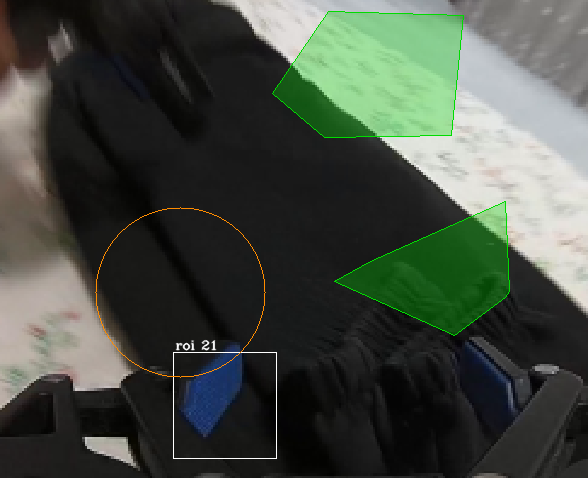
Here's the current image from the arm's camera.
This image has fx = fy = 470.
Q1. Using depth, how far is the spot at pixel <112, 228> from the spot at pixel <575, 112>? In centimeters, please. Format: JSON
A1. {"answer_cm": 116.5}

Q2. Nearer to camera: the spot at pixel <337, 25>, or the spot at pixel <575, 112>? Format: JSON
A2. {"answer": "spot at pixel <337, 25>"}

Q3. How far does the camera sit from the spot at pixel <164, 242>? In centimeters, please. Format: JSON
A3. {"answer_cm": 21.1}

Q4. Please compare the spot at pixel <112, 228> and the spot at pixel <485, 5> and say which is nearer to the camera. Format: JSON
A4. {"answer": "spot at pixel <112, 228>"}

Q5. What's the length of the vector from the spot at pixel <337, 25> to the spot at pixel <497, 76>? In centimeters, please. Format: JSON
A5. {"answer_cm": 39.2}

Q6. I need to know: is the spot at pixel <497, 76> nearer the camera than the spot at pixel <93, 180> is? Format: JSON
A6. {"answer": false}

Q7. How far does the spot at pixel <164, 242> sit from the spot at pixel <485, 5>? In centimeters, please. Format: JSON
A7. {"answer_cm": 232.4}

